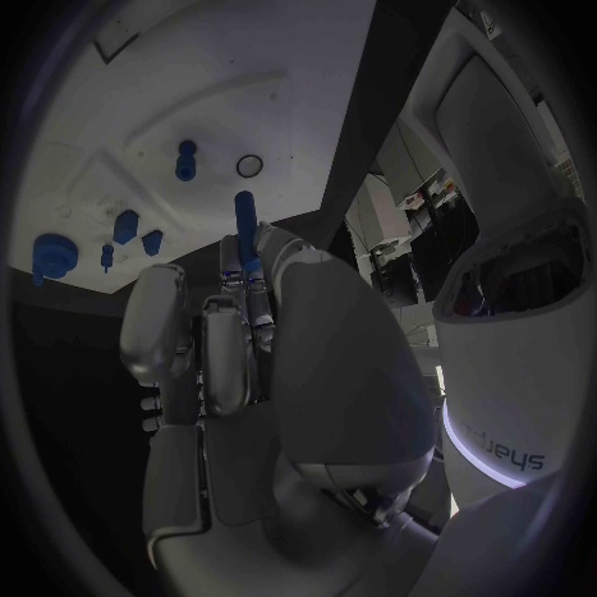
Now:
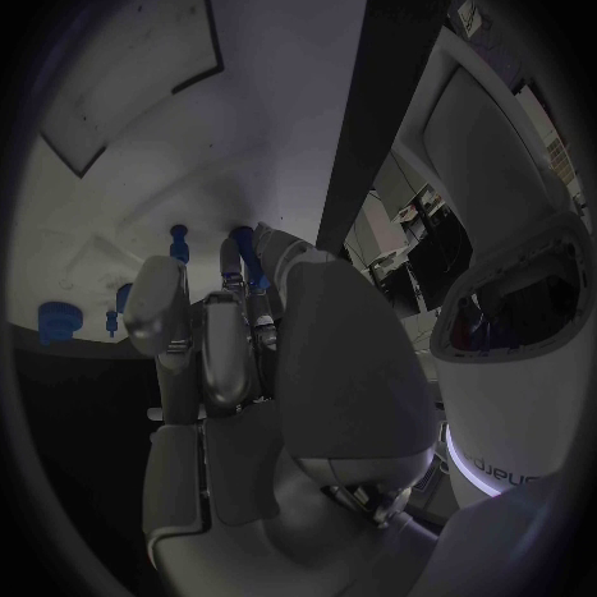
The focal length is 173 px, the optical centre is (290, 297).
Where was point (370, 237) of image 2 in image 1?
[373, 221]
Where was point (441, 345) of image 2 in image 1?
[444, 312]
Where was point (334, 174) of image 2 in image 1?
[347, 120]
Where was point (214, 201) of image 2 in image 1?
[228, 119]
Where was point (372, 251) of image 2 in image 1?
[375, 235]
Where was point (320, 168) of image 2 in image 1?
[334, 109]
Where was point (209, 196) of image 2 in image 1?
[223, 112]
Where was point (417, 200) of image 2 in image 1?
[424, 188]
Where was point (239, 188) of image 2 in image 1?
[254, 109]
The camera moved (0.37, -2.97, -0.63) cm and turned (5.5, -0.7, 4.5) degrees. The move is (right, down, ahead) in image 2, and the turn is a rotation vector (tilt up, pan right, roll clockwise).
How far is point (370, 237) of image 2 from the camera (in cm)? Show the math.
Match in image 1: (373, 221)
Lens distortion: too large to triangulate
Estimated depth ≈ 136.2 cm
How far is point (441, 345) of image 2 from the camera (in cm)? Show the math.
Match in image 1: (444, 312)
Lens distortion: too large to triangulate
Estimated depth ≈ 15.1 cm
